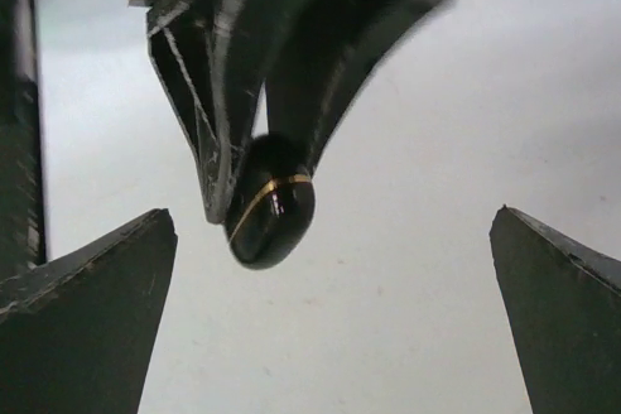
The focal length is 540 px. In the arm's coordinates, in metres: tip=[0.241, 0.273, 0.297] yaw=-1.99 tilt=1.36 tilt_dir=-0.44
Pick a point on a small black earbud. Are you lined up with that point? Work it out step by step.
Small black earbud: at (273, 206)
Spot straight below the gripper: (307, 354)
Offset right in the image ≈ -0.019 m
Offset up in the image ≈ 0.020 m
Image right, in the arm's axes = (cos(yaw), sin(yaw)) = (cos(-1.99), sin(-1.99)) = (-0.407, -0.913)
Image up, in the arm's axes = (-sin(yaw), cos(yaw)) = (0.913, -0.407)
Move = offset right * image right + offset up * image up = -0.019 * (-0.407, -0.913) + 0.020 * (0.913, -0.407) = (0.026, 0.009) m
Goal = tip + move = (0.241, 0.273) + (0.026, 0.009) = (0.267, 0.282) m
Distance to move = sqrt(0.026^2 + 0.009^2) = 0.028 m
Lined up (within 0.02 m)? 0.028 >= 0.02, so no
